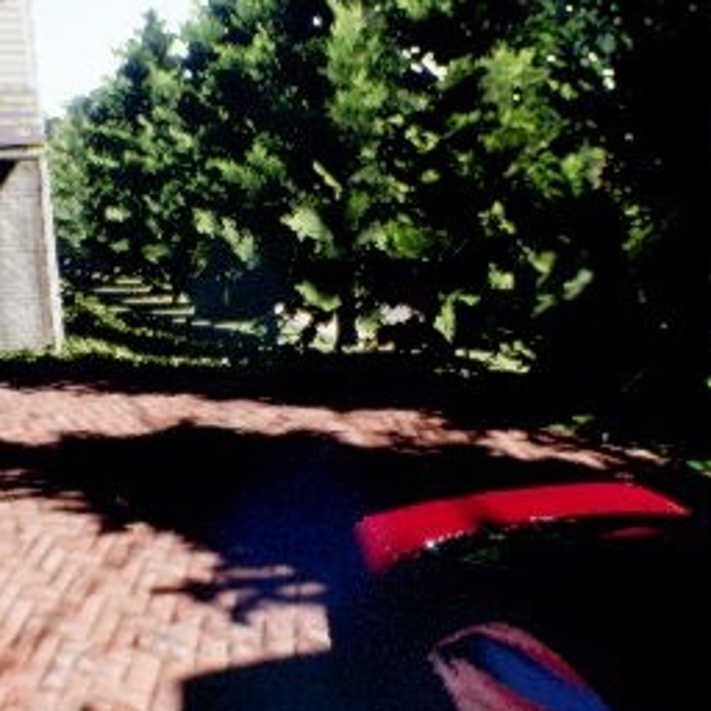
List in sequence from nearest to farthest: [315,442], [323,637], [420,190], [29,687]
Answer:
[29,687] < [323,637] < [315,442] < [420,190]

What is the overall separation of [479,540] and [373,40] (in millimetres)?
15950

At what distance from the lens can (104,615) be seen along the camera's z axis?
5165 mm

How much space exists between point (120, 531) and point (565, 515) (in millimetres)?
3391

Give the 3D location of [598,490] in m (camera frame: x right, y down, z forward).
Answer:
(1.18, 0.68, 4.52)

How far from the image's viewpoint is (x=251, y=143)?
980 inches

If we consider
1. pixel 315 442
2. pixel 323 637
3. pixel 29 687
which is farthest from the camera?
pixel 315 442

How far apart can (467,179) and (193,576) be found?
9.77 m

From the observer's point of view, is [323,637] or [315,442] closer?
[323,637]

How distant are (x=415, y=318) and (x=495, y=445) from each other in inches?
271

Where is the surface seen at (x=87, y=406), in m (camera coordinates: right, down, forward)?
(-3.11, 0.61, 9.97)

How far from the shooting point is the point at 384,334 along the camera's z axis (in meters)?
15.3

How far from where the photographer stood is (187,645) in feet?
16.2

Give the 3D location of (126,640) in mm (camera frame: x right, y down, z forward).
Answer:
(-1339, 1665, 4952)

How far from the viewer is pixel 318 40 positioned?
59.0ft

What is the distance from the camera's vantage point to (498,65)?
1401cm

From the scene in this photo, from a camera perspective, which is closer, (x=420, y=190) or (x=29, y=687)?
(x=29, y=687)

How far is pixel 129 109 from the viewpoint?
40.0m

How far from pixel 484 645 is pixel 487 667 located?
75mm

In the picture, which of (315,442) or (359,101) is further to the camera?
(359,101)

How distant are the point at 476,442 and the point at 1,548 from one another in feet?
15.2

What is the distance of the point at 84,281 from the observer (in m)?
46.7

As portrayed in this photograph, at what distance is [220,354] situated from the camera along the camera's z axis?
16580 mm
